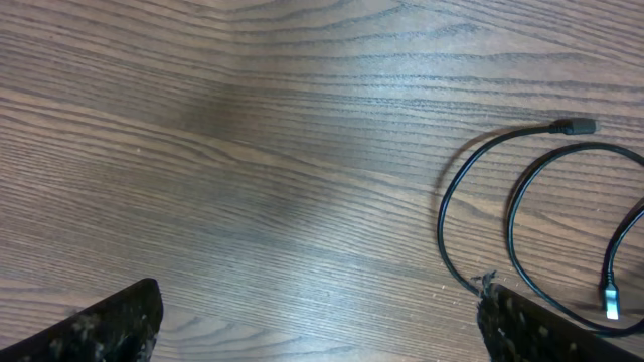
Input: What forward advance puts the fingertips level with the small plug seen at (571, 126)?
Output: Around 17 centimetres.
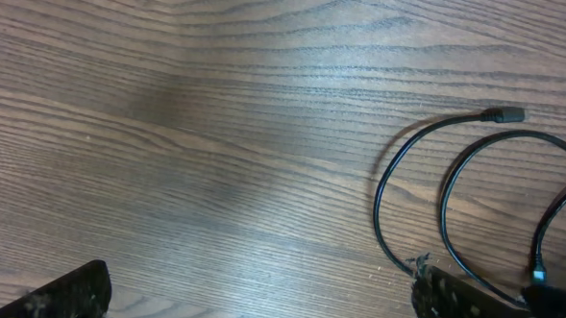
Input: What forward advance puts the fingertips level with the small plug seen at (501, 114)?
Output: Around 17 centimetres.
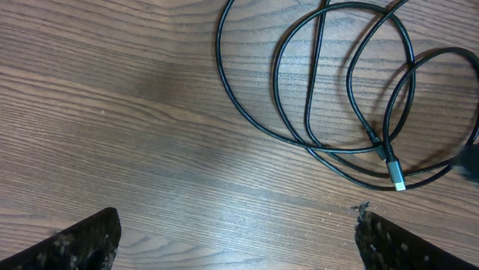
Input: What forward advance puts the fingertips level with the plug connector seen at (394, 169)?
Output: Around 14 centimetres.
